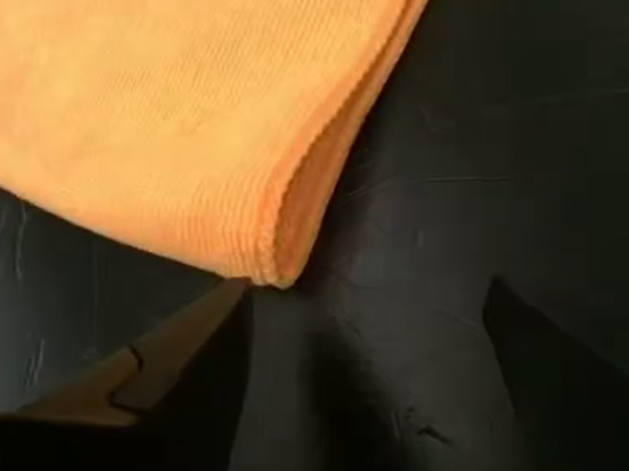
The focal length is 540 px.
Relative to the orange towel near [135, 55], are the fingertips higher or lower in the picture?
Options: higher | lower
lower
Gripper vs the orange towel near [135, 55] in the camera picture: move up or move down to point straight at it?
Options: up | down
up
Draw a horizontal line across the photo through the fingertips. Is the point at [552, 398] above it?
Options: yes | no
no
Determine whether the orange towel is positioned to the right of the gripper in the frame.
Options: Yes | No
No
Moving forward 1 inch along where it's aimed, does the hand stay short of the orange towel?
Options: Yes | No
Yes
